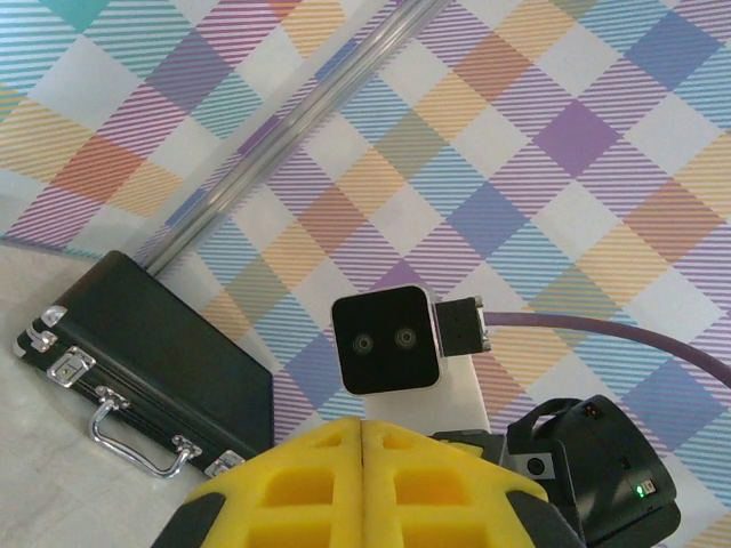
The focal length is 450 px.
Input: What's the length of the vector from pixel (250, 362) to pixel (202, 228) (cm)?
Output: 26.8 centimetres
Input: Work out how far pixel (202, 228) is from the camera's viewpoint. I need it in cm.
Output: 78.8 centimetres
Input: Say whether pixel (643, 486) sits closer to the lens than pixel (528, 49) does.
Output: yes
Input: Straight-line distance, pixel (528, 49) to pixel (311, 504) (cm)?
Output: 78.9 centimetres
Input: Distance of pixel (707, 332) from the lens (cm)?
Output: 59.1 centimetres
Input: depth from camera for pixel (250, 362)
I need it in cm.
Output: 67.0 centimetres
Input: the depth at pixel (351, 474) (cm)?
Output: 6.8 centimetres
